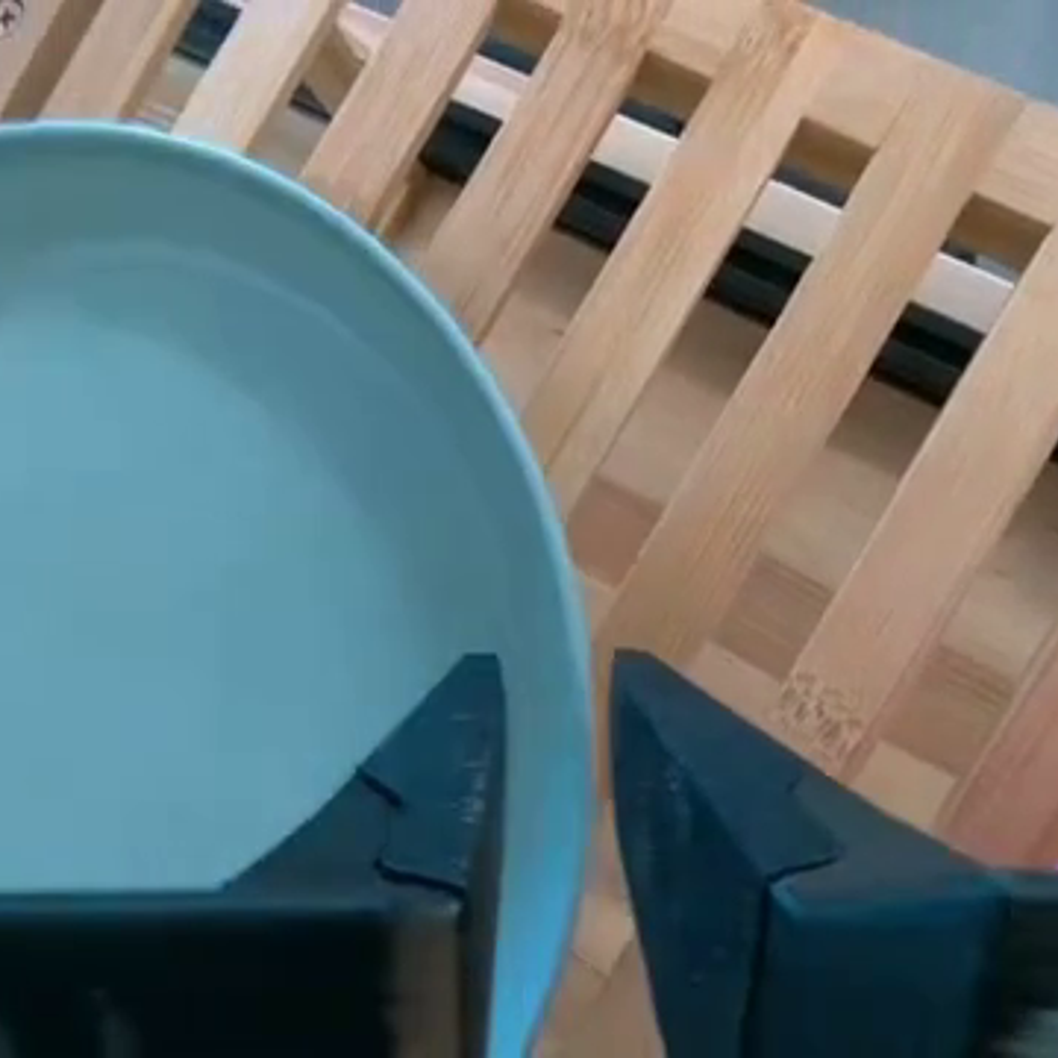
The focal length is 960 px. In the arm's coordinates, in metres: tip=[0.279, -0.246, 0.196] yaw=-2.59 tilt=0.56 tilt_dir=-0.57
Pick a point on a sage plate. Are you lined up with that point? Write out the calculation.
Sage plate: at (60, 515)
Spot straight below the gripper: (599, 688)
Error right in the picture ≈ -0.080 m
Error up in the picture ≈ 0.026 m
Picture right, in the arm's axes = (cos(yaw), sin(yaw)) = (cos(-2.59), sin(-2.59)) = (-0.852, -0.524)
Picture up, in the arm's axes = (-sin(yaw), cos(yaw)) = (0.524, -0.852)
Move = error right · picture right + error up · picture up = -0.080 · (-0.852, -0.524) + 0.026 · (0.524, -0.852) = (0.082, 0.020) m
New position = tip + move = (0.279, -0.246) + (0.082, 0.020) = (0.361, -0.226) m
Distance to move = √(0.082² + 0.020²) = 0.084 m
Lined up (within 0.02 m)? 0.084 ≥ 0.02, so no
